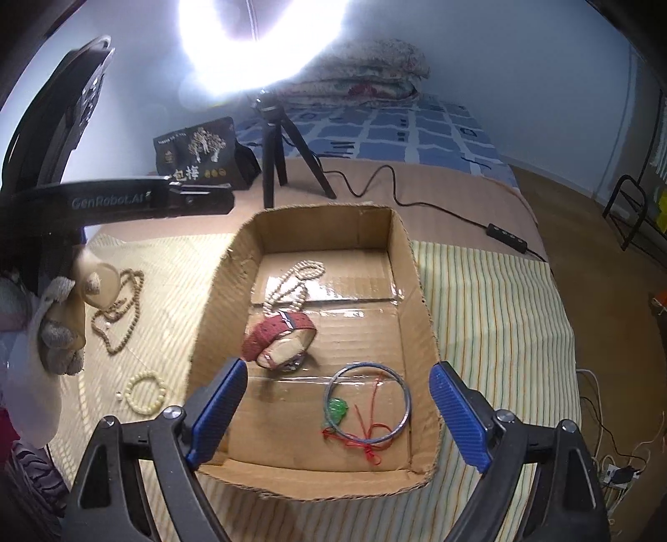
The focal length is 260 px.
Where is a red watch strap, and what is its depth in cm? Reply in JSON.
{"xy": [272, 326], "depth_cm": 18.9}
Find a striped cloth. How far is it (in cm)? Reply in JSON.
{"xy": [501, 326], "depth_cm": 23.1}
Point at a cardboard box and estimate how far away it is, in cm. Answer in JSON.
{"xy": [367, 307], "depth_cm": 26.0}
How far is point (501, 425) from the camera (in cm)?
6.5
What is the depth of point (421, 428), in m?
0.162
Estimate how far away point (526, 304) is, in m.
0.243
